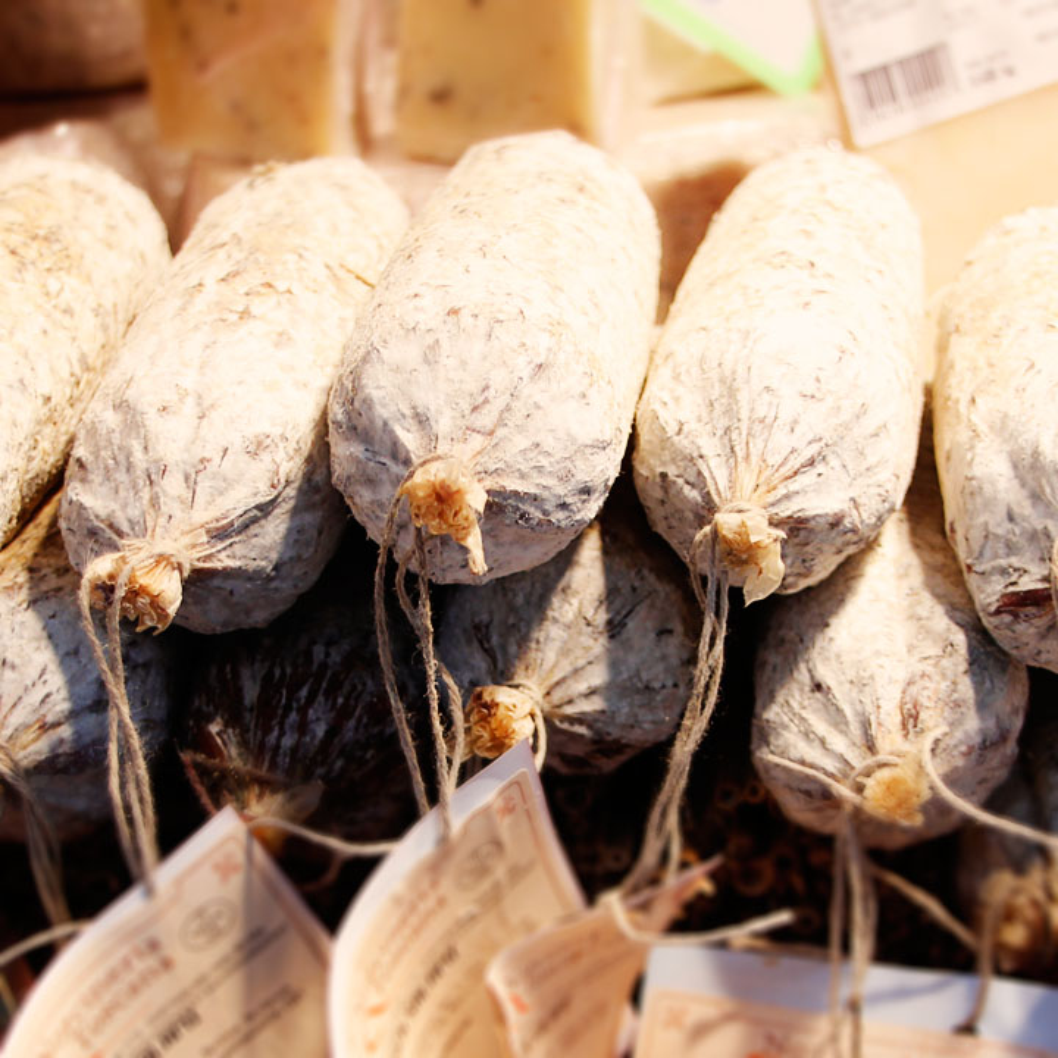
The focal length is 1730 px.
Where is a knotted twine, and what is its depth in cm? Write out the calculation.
Location: (431, 663)
Opposite edges: (404, 475), (445, 836)
Size in pixels = sqrt((445 - 404)^2 + (836 - 475)^2) = 363 px
Real size ≈ 7.2 cm
Distance from the camera = focal length * real size / size in pixels = 1730 * 7.2 / 363 = 34.3 cm
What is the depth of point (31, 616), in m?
0.37
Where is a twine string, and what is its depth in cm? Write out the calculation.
Location: (692, 717)
Opposite edges: (648, 882), (710, 523)
Size in pixels = sqrt((710 - 648)^2 + (882 - 523)^2) = 364 px
Real size ≈ 7.3 cm
Distance from the camera = focal length * real size / size in pixels = 1730 * 7.3 / 364 = 34.7 cm
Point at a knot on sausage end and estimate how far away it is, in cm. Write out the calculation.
Location: (448, 506)
Opposite edges: (423, 463), (487, 567)
Size in pixels = sqrt((487 - 423)^2 + (567 - 463)^2) = 122 px
Real size ≈ 2.2 cm
Distance from the camera = focal length * real size / size in pixels = 1730 * 2.2 / 122 = 31.2 cm
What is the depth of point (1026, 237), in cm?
40.5
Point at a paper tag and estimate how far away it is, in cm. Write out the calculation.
Location: (581, 976)
Opposite edges: (510, 1041), (701, 869)
Size in pixels = sqrt((701 - 510)^2 + (1041 - 869)^2) = 257 px
Real size ≈ 5.2 cm
Distance from the camera = focal length * real size / size in pixels = 1730 * 5.2 / 257 = 35.0 cm
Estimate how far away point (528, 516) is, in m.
0.34
